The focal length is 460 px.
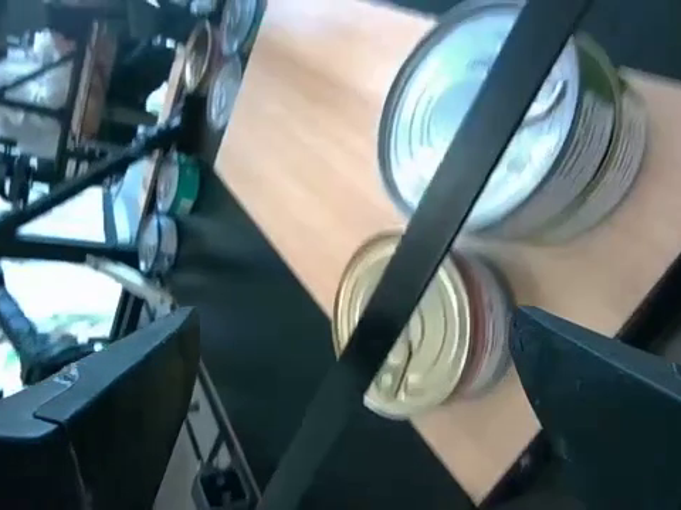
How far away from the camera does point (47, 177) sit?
71.29 inches

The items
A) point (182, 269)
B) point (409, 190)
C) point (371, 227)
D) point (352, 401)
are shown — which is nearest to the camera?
point (352, 401)

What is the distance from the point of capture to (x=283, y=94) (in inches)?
15.66

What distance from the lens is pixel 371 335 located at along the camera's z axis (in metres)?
0.103

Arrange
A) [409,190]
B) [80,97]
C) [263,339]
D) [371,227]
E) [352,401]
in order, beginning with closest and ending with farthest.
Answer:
[352,401] → [409,190] → [371,227] → [263,339] → [80,97]

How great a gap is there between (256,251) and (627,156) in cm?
38.5

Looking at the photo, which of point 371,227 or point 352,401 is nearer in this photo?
point 352,401

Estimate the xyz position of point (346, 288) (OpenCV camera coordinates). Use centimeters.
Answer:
(0.3, 1.8, 25.2)

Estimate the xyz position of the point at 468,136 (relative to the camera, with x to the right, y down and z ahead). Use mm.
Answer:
(24, -22, 87)

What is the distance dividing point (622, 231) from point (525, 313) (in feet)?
0.384

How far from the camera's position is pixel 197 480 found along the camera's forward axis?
17.85 inches

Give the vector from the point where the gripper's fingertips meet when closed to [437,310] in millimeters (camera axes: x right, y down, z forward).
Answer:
(36, 6, 95)

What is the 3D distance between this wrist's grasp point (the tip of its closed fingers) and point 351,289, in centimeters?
13.9

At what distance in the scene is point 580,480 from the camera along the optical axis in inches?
3.35

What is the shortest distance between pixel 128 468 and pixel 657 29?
0.279 meters

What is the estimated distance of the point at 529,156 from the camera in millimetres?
154

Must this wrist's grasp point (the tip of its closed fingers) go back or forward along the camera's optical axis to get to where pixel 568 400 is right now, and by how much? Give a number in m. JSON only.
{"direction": "back", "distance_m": 0.022}

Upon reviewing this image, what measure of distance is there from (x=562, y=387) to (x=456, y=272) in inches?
4.53

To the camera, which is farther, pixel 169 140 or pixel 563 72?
pixel 169 140

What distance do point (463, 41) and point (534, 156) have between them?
5.8 cm

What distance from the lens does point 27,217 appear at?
0.645 metres

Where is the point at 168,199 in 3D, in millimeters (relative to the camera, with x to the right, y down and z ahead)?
(-247, -80, 651)

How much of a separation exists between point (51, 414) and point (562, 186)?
0.525ft

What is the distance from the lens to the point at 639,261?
18.6 centimetres

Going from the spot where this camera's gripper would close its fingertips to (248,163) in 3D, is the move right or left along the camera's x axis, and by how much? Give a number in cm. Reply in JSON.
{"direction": "left", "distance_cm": 9.4}

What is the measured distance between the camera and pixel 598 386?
8.0cm

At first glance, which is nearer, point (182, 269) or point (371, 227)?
point (371, 227)
